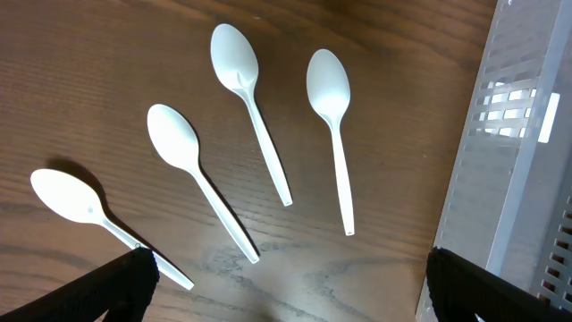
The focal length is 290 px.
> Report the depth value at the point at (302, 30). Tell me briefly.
Estimated at 252 millimetres.
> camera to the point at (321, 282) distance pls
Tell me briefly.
Roughly 279 millimetres.
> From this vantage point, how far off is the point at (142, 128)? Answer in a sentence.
The camera is 259 millimetres from the point at (142, 128).
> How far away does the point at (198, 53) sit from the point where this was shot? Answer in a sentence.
It's about 253 millimetres away.
